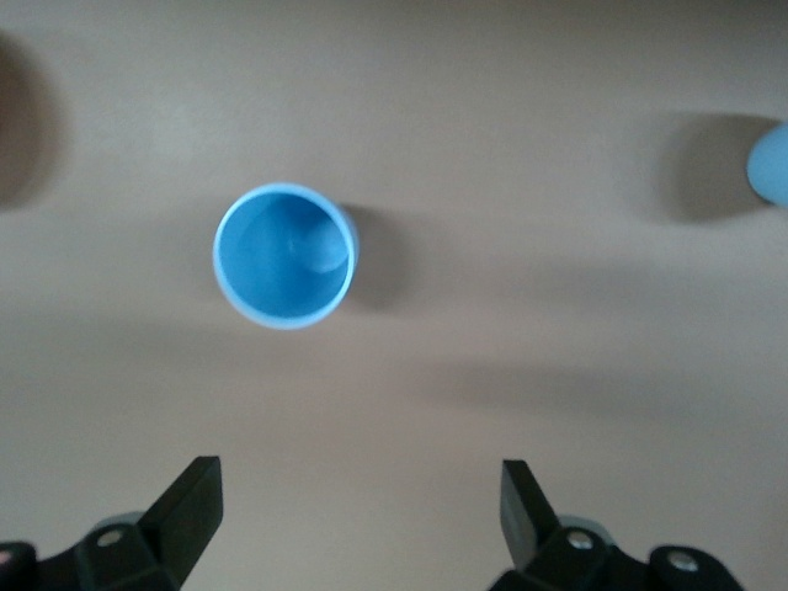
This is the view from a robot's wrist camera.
[request] The sky-blue cup located at 286,245: nearer than 10 centimetres to the end effector's fingertips?
Options: No | Yes
[reply] No
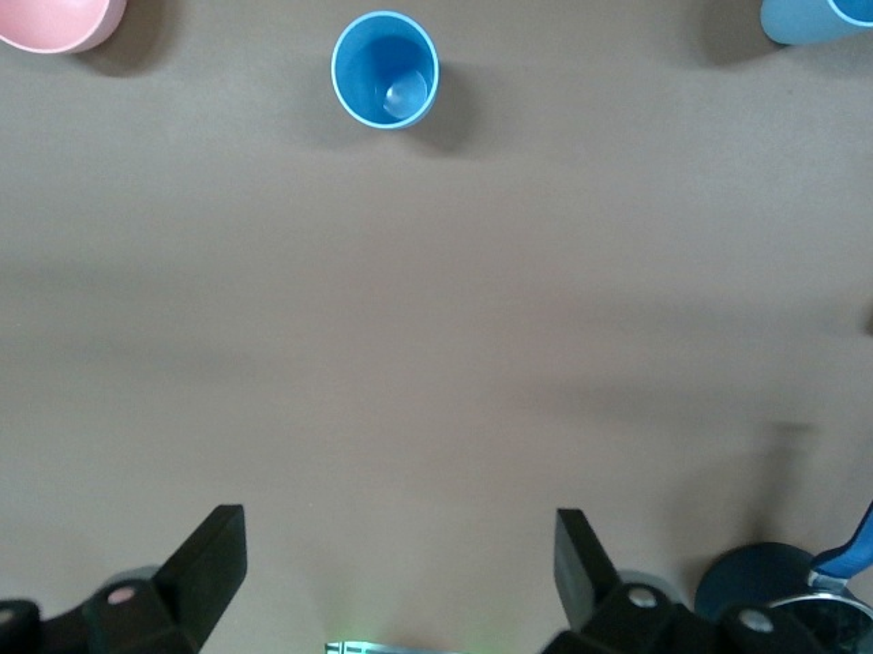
[request] The sky-blue cup located at 386,61: nearer than 20 centimetres to the end effector's fingertips?
Options: Yes | No
[reply] No
